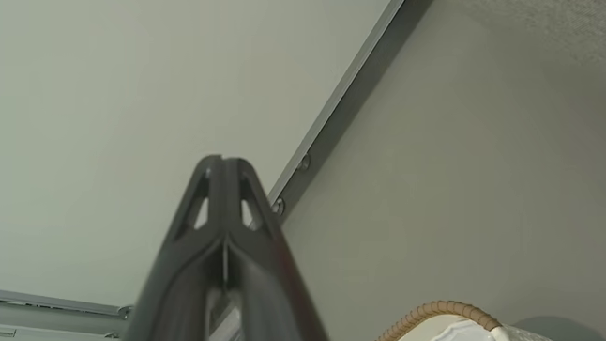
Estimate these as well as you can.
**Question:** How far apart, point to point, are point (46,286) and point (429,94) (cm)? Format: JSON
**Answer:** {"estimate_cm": 74.1}

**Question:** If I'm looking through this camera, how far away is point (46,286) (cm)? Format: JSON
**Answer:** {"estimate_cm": 80.5}

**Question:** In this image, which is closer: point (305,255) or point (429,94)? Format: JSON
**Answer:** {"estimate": "point (429,94)"}

